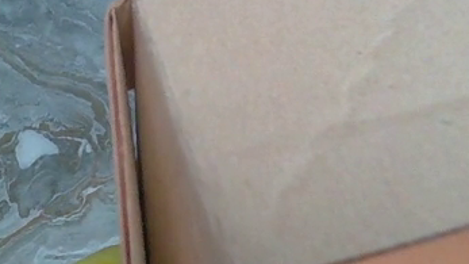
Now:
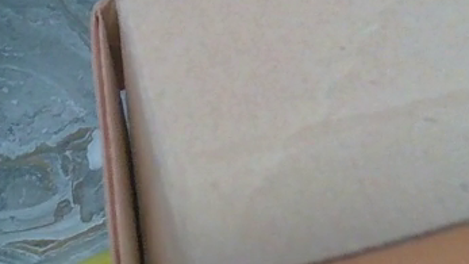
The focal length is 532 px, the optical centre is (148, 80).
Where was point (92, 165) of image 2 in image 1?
[22, 165]
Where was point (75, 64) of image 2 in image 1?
out of view
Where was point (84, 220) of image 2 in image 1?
[22, 215]
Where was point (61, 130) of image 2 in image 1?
out of view
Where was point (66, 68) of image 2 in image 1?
out of view
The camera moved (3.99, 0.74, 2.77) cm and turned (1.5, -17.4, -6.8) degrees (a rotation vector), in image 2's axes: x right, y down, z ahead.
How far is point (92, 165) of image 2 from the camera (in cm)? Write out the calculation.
Match in image 1: (22, 165)
Lens distortion: small
Without the rotation = (22, 165) rotated by (-1.5, 17.4, 6.8) degrees = (176, 171)
Disparity in x = 176 − 92 = 84 px
Pixels from centre = 176 − 148 = 28 px
Depth = (focal length × move right − pixels from centre × move ahead) ÷ disparity = (532 × 3.99 − 28 × 2.77) ÷ 84 = (2122.68 − 77.56) ÷ 84 = 2045.12 ÷ 84 = 24.3 cm
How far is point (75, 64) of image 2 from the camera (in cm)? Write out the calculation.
Match in image 1: out of view, so can't triangulate
Estimated depth ≈ 25.3 cm
